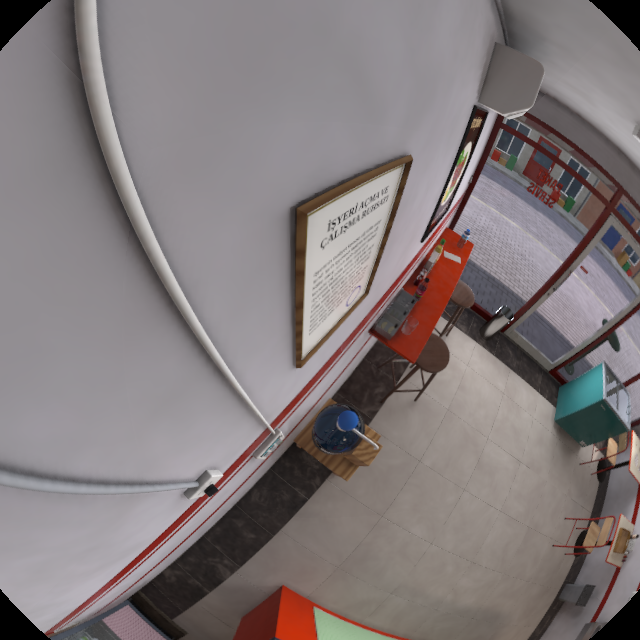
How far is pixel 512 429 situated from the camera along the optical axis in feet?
6.692

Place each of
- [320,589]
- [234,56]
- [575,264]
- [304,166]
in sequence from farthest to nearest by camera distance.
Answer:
[575,264]
[320,589]
[304,166]
[234,56]

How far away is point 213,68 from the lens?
0.085 meters

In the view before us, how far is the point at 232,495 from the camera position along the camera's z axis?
1.151m

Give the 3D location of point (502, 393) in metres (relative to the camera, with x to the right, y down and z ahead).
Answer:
(2.090, 0.842, 2.274)

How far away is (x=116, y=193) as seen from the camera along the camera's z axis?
0.315 ft

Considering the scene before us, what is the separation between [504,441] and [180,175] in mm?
3102

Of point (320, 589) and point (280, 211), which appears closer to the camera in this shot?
point (280, 211)

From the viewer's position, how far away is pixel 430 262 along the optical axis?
5.203 ft

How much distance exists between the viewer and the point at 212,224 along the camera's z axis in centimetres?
17.4

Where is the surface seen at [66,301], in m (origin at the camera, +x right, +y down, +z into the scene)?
(-0.156, -0.011, 0.098)

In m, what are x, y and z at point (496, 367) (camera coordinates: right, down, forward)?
(2.098, 0.565, 2.451)

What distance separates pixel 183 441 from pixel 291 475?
1.817 metres

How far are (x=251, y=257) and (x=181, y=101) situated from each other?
163 millimetres

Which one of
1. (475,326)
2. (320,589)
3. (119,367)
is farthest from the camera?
(475,326)

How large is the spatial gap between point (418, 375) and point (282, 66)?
2570 millimetres

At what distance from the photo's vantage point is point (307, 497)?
1696 mm

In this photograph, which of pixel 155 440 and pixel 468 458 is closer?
pixel 155 440

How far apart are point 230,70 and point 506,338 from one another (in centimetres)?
363.4

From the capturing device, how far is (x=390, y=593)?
3.865 ft

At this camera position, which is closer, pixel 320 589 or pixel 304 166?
pixel 304 166

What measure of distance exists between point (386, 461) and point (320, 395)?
109.7 centimetres

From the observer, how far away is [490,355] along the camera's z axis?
2.534 m
